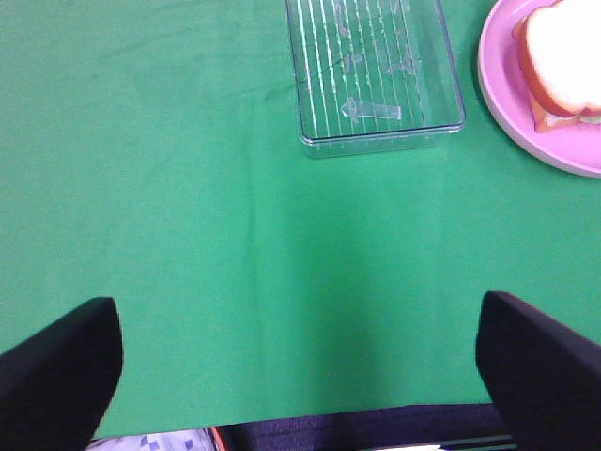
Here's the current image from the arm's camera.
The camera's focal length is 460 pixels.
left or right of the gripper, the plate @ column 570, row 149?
Right

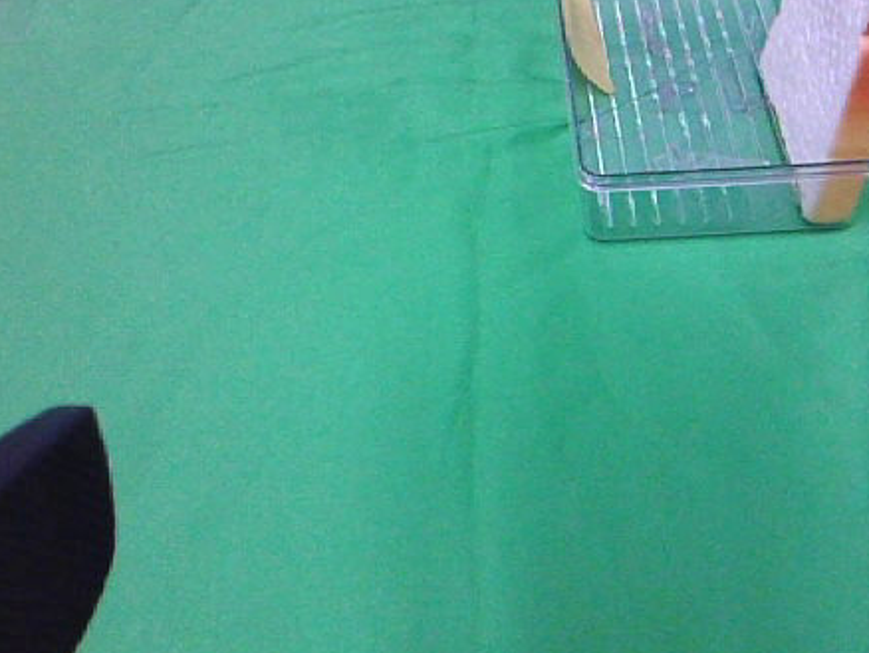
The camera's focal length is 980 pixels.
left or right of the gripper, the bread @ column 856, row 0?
Right

